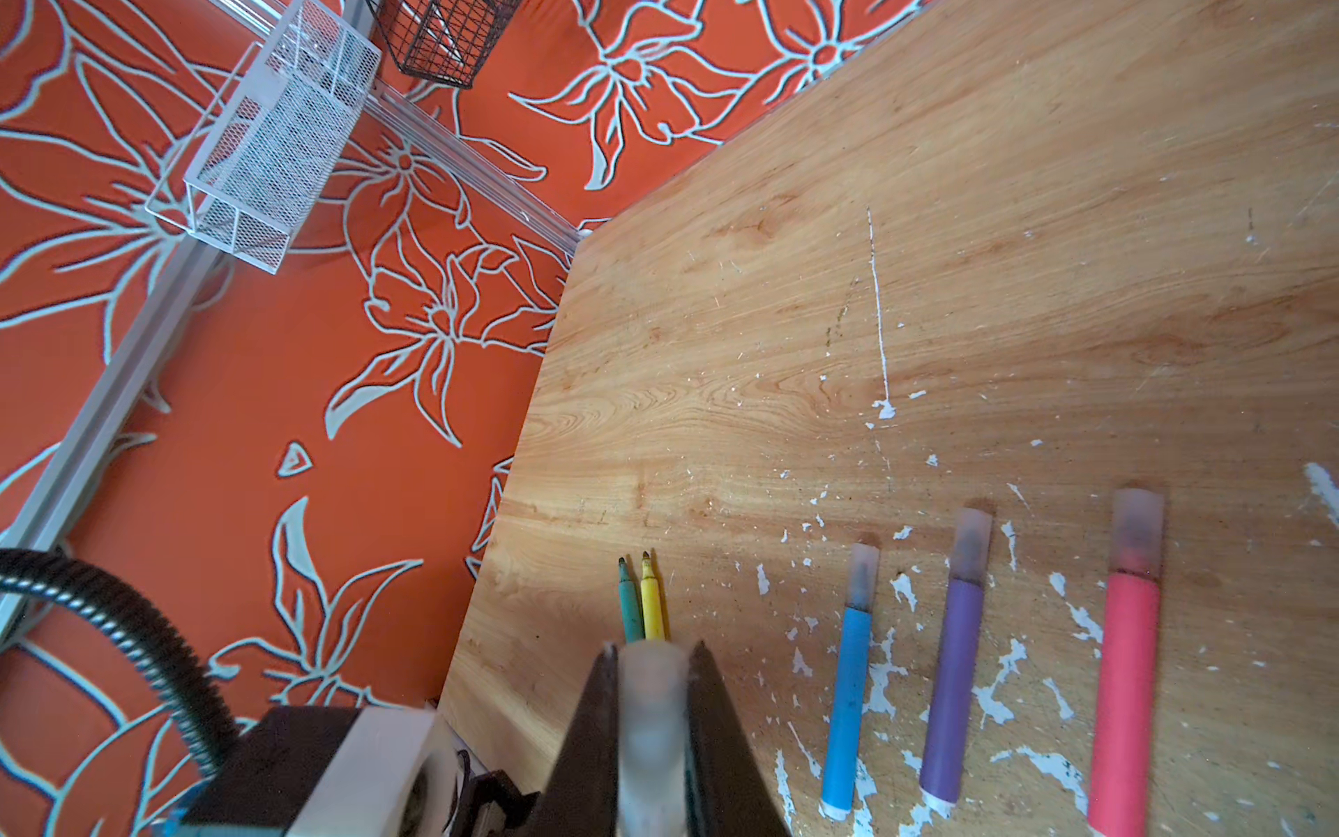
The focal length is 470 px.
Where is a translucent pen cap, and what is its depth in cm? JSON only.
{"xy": [1137, 515], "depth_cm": 20.2}
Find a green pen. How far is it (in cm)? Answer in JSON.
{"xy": [634, 614], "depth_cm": 40.2}
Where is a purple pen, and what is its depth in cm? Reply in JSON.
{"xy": [946, 736], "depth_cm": 22.2}
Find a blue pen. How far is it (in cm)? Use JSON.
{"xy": [853, 660], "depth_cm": 26.4}
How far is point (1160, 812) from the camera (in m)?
0.178
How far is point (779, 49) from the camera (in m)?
0.511
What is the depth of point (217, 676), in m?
0.518
